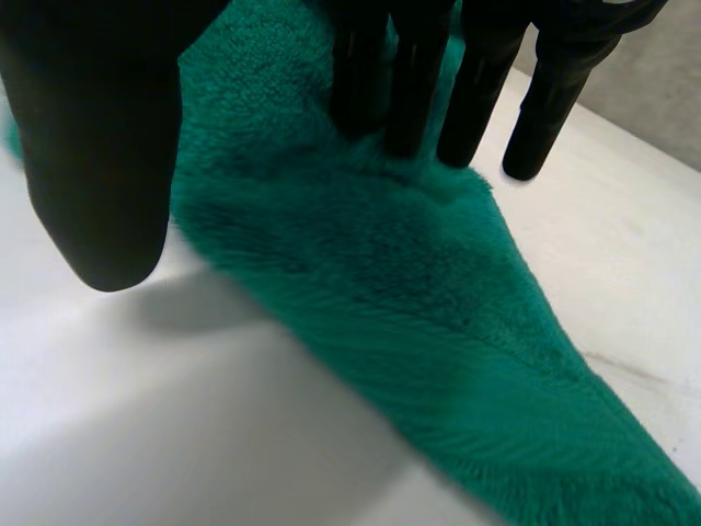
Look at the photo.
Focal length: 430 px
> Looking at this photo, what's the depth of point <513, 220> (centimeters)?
24.4 centimeters.
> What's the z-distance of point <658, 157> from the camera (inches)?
20.4 inches.
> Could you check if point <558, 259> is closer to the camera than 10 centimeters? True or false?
False.
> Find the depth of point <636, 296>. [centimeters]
22.6 centimeters.
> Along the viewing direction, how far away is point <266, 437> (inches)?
4.7 inches.
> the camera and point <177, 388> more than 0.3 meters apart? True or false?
False.
